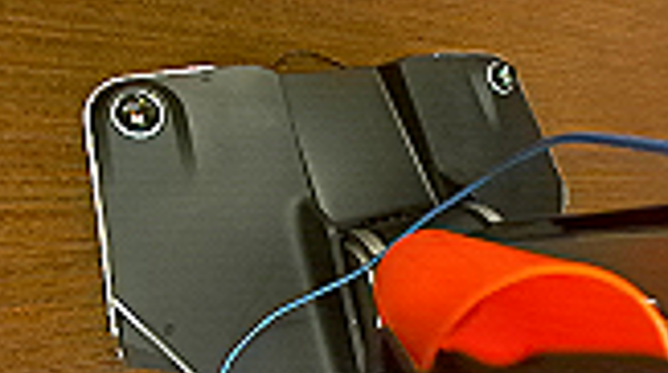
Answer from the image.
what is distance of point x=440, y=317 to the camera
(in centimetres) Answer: ~13.0 centimetres.
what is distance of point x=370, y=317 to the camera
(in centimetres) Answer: ~36.2 centimetres.
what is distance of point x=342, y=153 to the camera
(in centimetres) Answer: ~52.4 centimetres.
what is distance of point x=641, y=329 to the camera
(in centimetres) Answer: ~12.7 centimetres.
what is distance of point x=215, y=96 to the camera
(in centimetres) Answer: ~45.0 centimetres.
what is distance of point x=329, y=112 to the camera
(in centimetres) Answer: ~54.4 centimetres.
